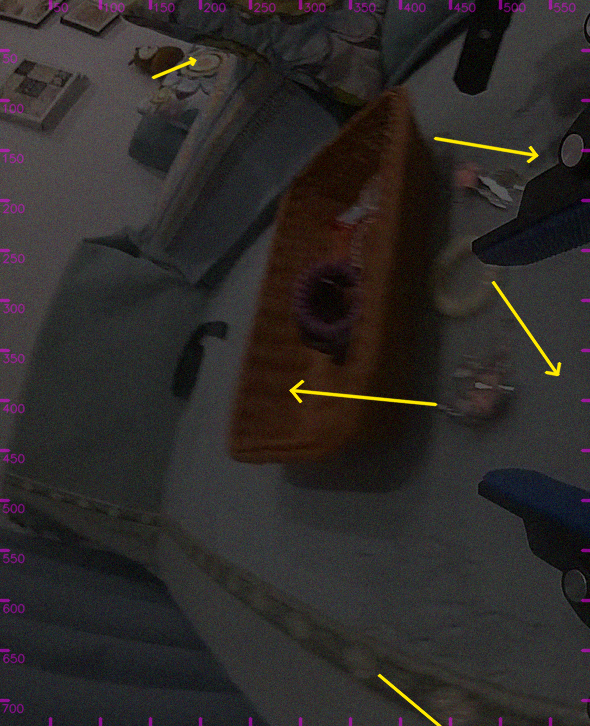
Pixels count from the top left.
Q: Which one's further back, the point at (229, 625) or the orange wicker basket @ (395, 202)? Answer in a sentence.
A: Checking the point at (229, 625) against the orange wicker basket @ (395, 202), the farther from the camera turns out to be the point at (229, 625).
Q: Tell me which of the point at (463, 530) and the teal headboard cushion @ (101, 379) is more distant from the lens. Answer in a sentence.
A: Seen from the camera, of the point at (463, 530) and the teal headboard cushion @ (101, 379) the further one is the teal headboard cushion @ (101, 379).
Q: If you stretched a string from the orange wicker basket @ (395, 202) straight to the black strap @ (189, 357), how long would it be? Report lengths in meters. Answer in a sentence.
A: Measured point to point, the orange wicker basket @ (395, 202) and the black strap @ (189, 357) are 0.900 metres apart.
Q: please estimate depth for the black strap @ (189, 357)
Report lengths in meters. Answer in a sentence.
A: The black strap @ (189, 357) has a depth from the camera of 1.095 metres.
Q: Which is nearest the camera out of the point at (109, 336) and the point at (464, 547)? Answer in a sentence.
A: Between the point at (109, 336) and the point at (464, 547), the one that comes first in depth is the point at (464, 547).
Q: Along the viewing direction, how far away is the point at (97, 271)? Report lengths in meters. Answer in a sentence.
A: The point at (97, 271) has a depth from the camera of 1.198 metres.
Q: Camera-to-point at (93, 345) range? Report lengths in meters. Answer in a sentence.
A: From where the picture was taken, the point at (93, 345) is about 1.135 metres away.
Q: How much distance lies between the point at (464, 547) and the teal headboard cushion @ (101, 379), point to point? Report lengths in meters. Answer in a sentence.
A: As the crow flies, the point at (464, 547) to the teal headboard cushion @ (101, 379) is 1.092 metres.
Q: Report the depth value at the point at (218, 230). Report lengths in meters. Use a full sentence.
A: The camera's distance to the point at (218, 230) comes out to 0.999 metres.
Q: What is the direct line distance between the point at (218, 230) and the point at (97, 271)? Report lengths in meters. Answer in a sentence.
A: The actual distance between the point at (218, 230) and the point at (97, 271) is close to 0.444 metres.
